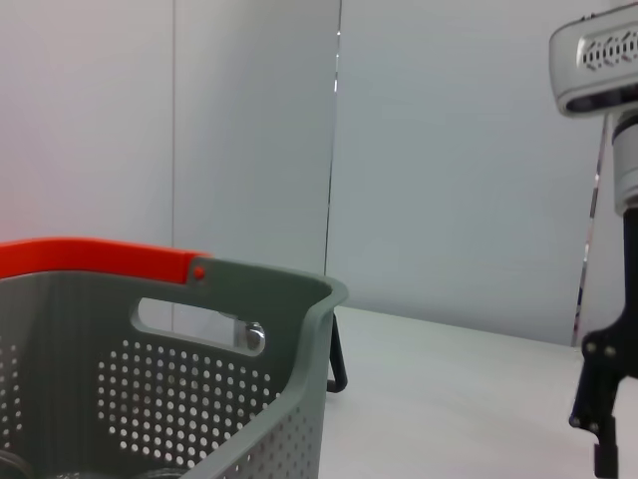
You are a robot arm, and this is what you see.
The spot at (x=532, y=453) sits 552 mm from the camera.
Out of the spot at (x=627, y=421) and the spot at (x=396, y=309), closest to the camera is the spot at (x=627, y=421).
The z-distance from the camera to the spot at (x=534, y=289) is 898 mm.
In this image, the depth of the spot at (x=128, y=119) is roughly 555 mm.
In camera coordinates, the spot at (x=355, y=444) has a depth of 549 mm.
Seen from the camera, the spot at (x=501, y=160) lies at a depth of 887 mm.
